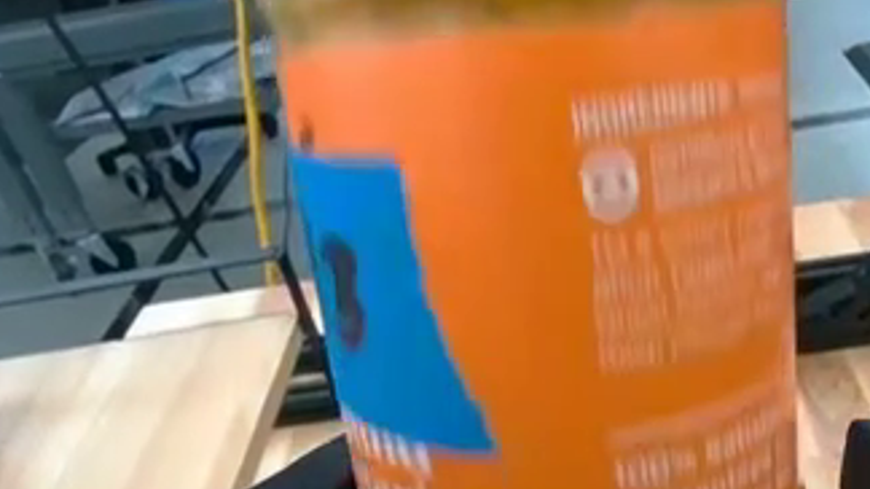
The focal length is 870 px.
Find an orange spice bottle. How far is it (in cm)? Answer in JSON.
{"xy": [573, 280], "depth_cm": 6.8}
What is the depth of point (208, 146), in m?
3.139
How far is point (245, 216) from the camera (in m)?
2.722
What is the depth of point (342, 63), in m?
0.066
